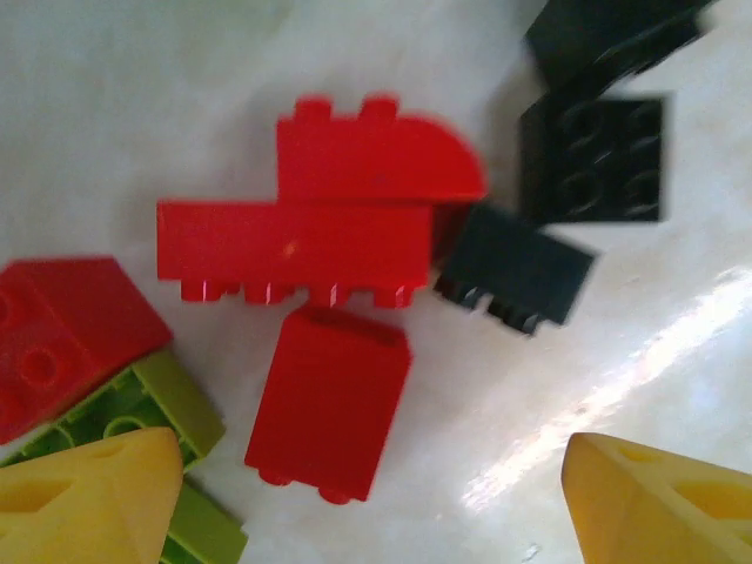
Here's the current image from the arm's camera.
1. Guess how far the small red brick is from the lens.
11.0 centimeters
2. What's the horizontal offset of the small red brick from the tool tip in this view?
1.0 centimeters left
